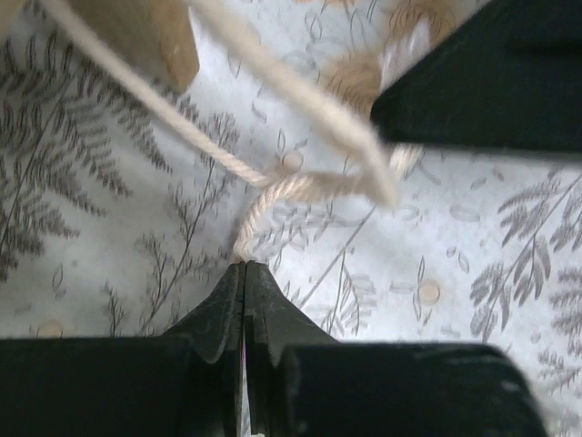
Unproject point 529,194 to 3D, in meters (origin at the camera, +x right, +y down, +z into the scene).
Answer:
(0.097, -0.010, 0.168)

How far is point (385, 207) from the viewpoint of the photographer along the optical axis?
16.0cm

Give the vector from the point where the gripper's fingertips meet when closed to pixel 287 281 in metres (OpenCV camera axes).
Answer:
(0.014, 0.004, 0.006)

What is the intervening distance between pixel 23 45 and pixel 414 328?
19.0cm

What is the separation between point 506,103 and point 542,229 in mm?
100

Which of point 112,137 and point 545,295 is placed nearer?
point 112,137

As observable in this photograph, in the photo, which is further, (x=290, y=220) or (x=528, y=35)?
(x=290, y=220)

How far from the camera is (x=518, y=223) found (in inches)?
6.57

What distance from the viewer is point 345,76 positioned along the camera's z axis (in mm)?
159

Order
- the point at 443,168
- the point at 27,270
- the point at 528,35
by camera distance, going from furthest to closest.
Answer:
the point at 443,168 > the point at 27,270 > the point at 528,35

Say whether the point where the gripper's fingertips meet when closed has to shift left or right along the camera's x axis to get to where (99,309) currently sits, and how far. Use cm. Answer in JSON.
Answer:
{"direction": "left", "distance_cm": 5.8}

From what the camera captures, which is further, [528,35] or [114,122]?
[114,122]

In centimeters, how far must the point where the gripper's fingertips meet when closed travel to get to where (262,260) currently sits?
0.7

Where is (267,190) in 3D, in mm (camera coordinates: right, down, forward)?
(-9, -11, 153)

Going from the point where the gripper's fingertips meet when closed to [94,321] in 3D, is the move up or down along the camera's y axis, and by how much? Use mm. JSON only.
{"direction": "down", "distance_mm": 20}

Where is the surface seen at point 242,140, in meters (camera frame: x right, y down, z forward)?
(-0.019, -0.030, 0.153)

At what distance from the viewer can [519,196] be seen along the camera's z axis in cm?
16.7

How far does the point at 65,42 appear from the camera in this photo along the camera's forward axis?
0.473ft

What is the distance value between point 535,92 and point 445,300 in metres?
0.096

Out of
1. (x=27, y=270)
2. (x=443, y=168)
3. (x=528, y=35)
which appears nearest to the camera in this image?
(x=528, y=35)

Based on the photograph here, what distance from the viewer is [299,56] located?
0.156 metres

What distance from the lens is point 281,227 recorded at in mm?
154

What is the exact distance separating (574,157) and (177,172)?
0.121 metres

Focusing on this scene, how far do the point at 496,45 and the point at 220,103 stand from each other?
0.314 feet

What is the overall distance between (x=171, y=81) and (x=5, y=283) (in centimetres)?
10.0

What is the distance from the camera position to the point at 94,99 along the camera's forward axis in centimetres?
14.5

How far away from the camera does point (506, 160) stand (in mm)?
167
